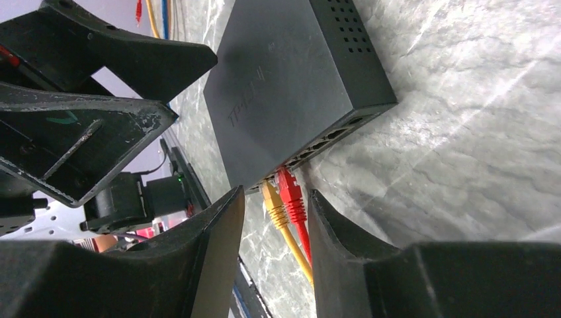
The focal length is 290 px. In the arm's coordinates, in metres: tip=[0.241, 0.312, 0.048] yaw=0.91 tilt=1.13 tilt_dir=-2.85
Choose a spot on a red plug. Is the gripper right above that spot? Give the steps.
Red plug: pixel (289, 188)
Going straight down, the gripper lands at: (328, 180)
Gap right in the picture ≈ -0.016 m
Gap up in the picture ≈ -0.007 m
Picture right, in the arm's axes = (cos(yaw), sin(yaw)) = (cos(0.91), sin(0.91)) = (0.614, 0.790)
Picture up, in the arm's axes = (-sin(yaw), cos(yaw)) = (-0.790, 0.614)
Move = gap right × picture right + gap up × picture up = -0.016 × (0.614, 0.790) + (-0.007) × (-0.790, 0.614) = (-0.004, -0.017) m
Goal = tip + move = (0.241, 0.312) + (-0.004, -0.017) = (0.237, 0.295) m
Length of the move = √((-0.004)² + (-0.017)²) = 0.017 m
Lined up (within 0.02 m)? 0.017 < 0.02, so yes
